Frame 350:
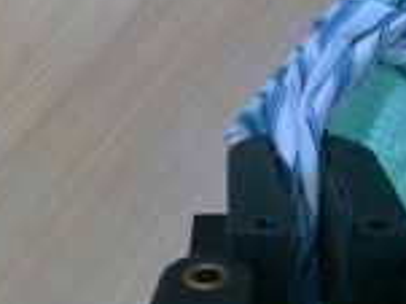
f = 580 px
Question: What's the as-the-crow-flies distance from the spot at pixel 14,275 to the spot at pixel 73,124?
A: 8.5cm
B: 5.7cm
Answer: B: 5.7cm

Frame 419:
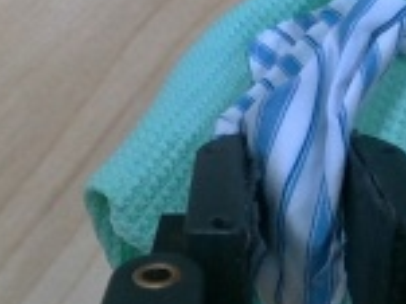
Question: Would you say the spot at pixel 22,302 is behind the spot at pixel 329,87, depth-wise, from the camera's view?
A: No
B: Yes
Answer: B: Yes

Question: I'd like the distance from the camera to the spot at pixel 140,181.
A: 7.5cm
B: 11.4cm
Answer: B: 11.4cm

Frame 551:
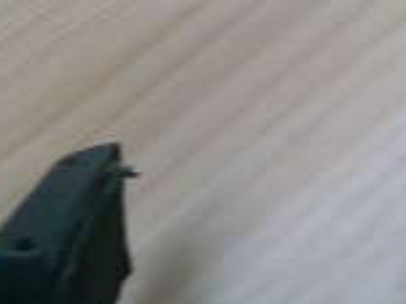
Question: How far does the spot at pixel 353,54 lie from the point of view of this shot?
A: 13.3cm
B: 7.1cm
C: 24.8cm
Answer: A: 13.3cm

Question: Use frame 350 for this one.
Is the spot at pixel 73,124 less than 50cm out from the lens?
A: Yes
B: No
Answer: A: Yes

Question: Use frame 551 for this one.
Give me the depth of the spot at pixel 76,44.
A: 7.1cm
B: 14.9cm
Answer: B: 14.9cm

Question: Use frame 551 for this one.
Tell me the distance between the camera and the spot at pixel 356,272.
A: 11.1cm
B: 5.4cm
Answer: A: 11.1cm

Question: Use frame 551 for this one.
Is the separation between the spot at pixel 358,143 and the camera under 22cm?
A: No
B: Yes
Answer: B: Yes

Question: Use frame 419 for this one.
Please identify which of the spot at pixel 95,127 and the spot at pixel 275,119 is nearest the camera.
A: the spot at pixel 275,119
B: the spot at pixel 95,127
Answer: A: the spot at pixel 275,119

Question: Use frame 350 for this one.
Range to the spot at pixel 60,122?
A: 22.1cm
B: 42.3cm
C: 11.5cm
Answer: A: 22.1cm

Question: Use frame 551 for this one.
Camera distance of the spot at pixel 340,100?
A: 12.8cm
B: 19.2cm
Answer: A: 12.8cm

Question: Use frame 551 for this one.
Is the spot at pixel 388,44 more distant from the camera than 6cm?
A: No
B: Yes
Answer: B: Yes

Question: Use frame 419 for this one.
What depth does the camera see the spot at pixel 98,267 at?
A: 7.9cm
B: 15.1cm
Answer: B: 15.1cm

